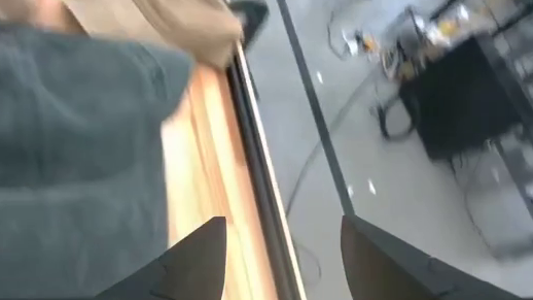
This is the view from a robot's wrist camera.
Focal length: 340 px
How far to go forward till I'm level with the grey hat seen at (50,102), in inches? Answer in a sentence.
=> The forward distance from the fingertips along the tool axis to the grey hat seen at (50,102) is 2.4 in.
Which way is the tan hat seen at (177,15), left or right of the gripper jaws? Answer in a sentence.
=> The tan hat seen at (177,15) is positioned to the gripper's left.
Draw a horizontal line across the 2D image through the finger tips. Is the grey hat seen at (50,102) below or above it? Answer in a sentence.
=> In the 2D image, the grey hat seen at (50,102) is above the finger tips.
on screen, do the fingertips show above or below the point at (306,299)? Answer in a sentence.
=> The fingertips appear above the point at (306,299) in the image.
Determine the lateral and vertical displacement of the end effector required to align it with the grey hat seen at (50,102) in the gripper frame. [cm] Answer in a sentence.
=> The sideways and vertical offset from the gripper's axis to the grey hat seen at (50,102) is 10.7 cm to the left and 3.2 cm up.
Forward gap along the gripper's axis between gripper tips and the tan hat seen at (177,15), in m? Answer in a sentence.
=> Looking down the gripper's axis, the fingertips are behind the tan hat seen at (177,15) by 0.362 m.
